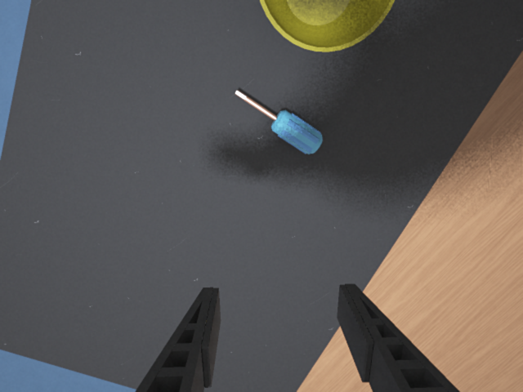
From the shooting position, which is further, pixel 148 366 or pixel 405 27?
pixel 148 366

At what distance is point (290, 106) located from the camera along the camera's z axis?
28.8cm

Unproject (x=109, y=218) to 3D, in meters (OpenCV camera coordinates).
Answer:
(-0.162, 0.024, 0.320)

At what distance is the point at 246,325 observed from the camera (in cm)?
37.0

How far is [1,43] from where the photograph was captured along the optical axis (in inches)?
42.69

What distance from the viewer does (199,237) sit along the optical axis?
0.330m

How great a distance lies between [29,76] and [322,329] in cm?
41.2

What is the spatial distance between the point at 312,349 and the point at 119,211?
0.290 metres

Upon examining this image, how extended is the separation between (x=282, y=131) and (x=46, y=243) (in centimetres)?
28.2

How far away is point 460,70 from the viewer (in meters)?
0.282

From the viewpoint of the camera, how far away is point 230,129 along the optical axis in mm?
294

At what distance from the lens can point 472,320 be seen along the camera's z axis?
0.380m

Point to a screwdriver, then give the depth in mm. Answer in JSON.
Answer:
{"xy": [290, 128], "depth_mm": 272}

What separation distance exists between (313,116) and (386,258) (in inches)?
7.30

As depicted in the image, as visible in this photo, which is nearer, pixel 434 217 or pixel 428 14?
pixel 428 14

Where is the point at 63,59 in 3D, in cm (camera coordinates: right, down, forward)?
(-17.8, -12.3, 27.0)

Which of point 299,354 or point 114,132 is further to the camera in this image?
point 299,354

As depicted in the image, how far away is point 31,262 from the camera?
1.098 feet
